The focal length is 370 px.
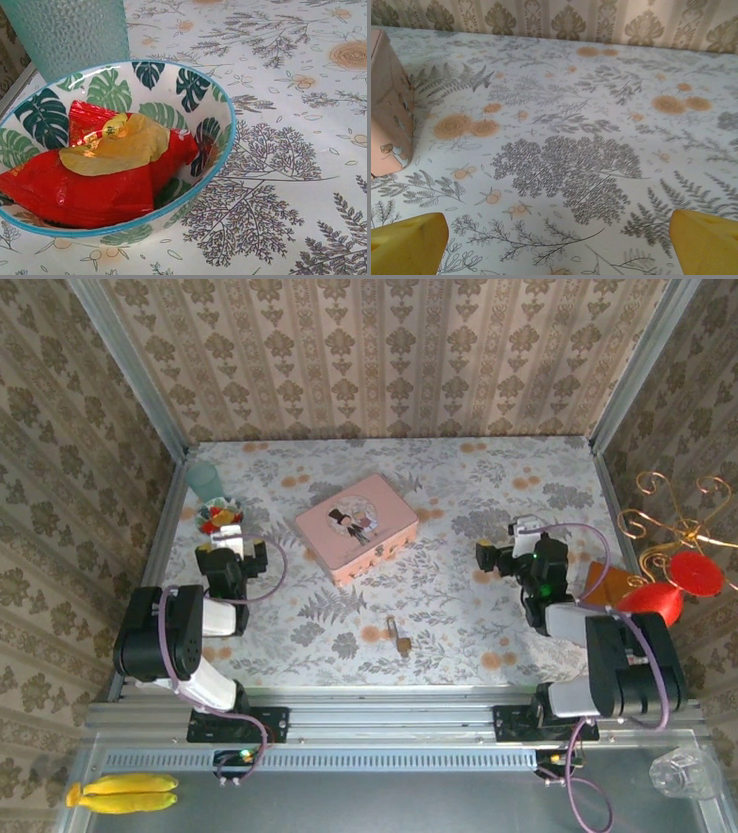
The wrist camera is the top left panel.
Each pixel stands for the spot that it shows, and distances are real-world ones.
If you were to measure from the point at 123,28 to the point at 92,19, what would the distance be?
0.103ft

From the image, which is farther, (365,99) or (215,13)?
(215,13)

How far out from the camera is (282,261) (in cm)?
17.3

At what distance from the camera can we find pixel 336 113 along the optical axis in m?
0.246

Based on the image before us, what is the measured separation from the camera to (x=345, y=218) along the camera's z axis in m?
0.187

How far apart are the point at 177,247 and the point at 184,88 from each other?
86 millimetres

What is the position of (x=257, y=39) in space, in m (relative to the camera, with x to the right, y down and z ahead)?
(0.063, -0.084, 0.330)

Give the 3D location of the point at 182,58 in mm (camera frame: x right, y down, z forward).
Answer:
(-2, -68, 323)

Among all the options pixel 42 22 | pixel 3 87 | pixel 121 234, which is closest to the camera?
pixel 121 234

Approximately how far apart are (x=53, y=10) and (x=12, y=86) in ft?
0.748

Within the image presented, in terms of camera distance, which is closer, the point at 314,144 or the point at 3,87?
the point at 314,144

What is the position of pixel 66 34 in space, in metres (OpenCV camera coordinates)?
(-0.071, -0.062, 0.222)

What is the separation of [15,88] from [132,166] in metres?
0.290

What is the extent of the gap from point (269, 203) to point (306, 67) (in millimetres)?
133

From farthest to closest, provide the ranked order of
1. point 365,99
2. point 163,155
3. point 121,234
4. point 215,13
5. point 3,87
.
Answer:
point 3,87 > point 215,13 > point 365,99 > point 163,155 > point 121,234

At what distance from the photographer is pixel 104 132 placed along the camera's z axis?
0.662ft

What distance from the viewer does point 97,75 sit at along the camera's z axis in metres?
0.219

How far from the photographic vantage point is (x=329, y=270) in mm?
167

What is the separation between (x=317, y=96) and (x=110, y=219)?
0.177m

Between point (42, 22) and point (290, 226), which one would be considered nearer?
point (290, 226)

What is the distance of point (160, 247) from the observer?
0.186 metres

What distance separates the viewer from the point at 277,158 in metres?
0.222

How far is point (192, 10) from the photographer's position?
391 millimetres
